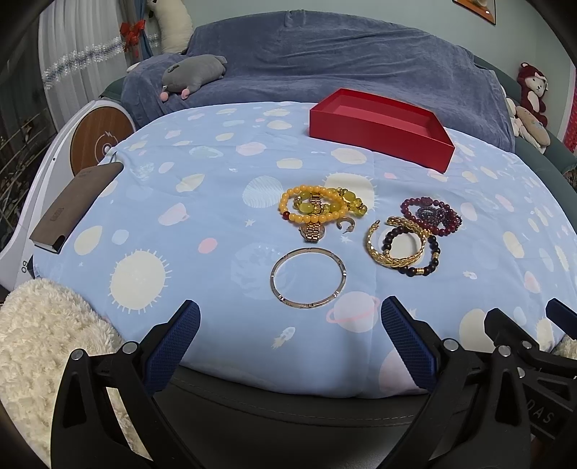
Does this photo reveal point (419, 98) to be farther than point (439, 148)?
Yes

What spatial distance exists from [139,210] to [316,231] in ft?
0.721

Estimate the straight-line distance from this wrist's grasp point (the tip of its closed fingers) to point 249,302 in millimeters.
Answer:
47

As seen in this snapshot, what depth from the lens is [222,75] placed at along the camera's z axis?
3.660 feet

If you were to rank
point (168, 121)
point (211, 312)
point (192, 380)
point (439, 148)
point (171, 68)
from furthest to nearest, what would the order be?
point (171, 68) → point (168, 121) → point (439, 148) → point (211, 312) → point (192, 380)

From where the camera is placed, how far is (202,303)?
161 mm

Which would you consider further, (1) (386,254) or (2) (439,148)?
(2) (439,148)

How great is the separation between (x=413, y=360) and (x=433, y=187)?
0.251 m

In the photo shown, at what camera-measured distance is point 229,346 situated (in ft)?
0.457

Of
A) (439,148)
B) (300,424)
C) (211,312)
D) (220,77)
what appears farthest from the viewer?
(220,77)

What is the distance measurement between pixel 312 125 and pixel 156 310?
0.337 meters

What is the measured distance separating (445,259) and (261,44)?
1.546 metres

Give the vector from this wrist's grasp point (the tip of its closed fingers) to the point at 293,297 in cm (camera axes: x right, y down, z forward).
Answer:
(0.4, 1.3, 3.4)

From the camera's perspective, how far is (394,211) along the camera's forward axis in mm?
228

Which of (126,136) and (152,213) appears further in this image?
(126,136)

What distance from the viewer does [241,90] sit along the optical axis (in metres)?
0.858

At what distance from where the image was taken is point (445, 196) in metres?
0.237

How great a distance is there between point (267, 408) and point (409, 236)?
0.197 meters

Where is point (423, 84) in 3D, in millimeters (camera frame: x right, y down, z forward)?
(790, -877, 900)

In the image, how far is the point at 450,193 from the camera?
0.780 feet

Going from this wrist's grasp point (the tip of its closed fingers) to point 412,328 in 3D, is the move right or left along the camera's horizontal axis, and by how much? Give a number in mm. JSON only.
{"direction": "right", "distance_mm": 52}

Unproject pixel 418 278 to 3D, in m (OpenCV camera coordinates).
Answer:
(0.115, 0.039, 0.170)

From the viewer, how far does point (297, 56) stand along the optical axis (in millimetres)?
1004

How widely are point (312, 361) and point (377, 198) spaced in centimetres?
19.1

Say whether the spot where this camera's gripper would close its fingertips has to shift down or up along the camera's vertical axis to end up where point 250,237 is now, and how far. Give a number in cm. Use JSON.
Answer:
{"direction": "up", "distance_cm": 3.2}

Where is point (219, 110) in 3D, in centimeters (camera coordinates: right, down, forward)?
(-18.1, -32.3, 49.6)

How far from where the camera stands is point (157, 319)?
0.489 ft
